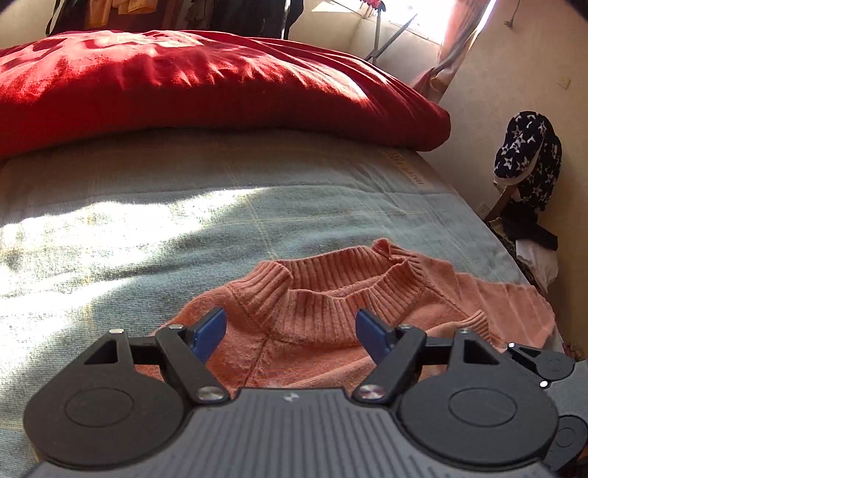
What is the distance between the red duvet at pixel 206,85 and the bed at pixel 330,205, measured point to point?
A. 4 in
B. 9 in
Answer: B.
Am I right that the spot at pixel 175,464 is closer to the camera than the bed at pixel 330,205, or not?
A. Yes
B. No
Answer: A.
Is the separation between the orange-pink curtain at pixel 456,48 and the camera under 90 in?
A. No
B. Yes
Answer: B.
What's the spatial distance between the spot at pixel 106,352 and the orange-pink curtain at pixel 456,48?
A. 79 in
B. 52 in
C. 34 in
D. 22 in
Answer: A.
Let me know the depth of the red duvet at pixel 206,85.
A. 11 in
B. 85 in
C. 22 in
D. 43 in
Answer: A.
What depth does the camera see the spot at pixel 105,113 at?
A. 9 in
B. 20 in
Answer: A.
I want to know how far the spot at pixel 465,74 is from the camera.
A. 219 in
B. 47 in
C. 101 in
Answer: B.
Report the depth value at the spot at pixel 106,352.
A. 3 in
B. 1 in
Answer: A.
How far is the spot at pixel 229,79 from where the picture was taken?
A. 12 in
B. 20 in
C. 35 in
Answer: A.
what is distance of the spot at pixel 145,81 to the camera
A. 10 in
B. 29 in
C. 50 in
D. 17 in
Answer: A.
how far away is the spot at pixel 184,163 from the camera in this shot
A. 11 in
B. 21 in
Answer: A.
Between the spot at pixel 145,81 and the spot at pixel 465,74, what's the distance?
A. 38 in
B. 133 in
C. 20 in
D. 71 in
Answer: D.
